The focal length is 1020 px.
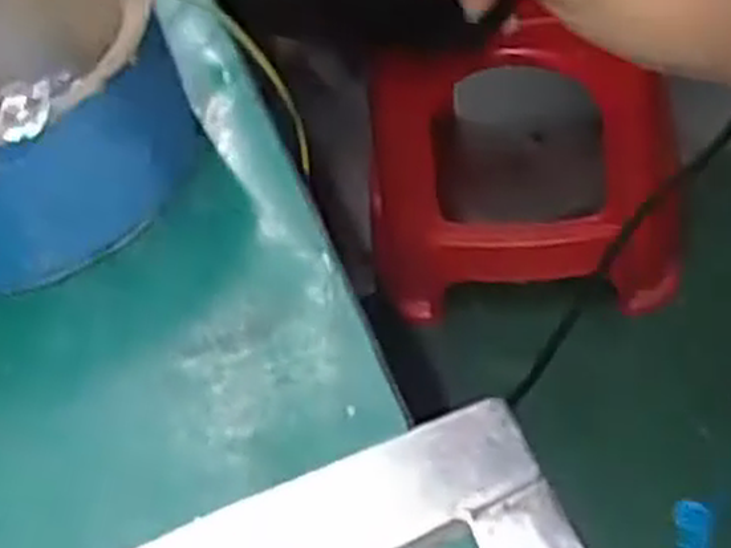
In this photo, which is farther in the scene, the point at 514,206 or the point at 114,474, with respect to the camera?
the point at 514,206

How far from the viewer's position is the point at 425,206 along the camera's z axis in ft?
3.870

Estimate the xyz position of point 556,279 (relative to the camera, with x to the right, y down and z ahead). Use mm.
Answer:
(225, 7, 1190)

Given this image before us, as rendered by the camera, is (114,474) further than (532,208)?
No

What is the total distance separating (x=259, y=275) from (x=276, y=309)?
0.019m

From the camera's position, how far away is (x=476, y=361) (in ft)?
4.207

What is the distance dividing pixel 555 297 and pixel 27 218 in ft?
3.063

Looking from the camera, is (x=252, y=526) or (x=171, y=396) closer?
(x=252, y=526)

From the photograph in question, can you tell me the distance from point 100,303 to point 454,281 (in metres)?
0.864

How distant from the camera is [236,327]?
1.119ft

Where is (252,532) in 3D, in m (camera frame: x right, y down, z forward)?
(-0.029, 0.069, 0.291)

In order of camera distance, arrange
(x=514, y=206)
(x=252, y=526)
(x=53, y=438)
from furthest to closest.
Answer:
(x=514, y=206)
(x=53, y=438)
(x=252, y=526)

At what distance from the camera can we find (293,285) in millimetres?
343

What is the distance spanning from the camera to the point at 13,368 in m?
0.349

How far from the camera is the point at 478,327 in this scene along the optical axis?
125.1 cm

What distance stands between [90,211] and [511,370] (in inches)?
39.05

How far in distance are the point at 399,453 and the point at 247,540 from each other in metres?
0.046

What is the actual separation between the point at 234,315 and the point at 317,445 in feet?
0.192

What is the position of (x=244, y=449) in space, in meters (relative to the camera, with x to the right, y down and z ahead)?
(-0.033, 0.050, 0.310)

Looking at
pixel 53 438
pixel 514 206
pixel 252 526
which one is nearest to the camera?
pixel 252 526

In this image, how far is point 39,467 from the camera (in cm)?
32.0

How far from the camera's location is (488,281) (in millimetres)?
1202

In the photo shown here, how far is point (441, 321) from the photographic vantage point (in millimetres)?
1244
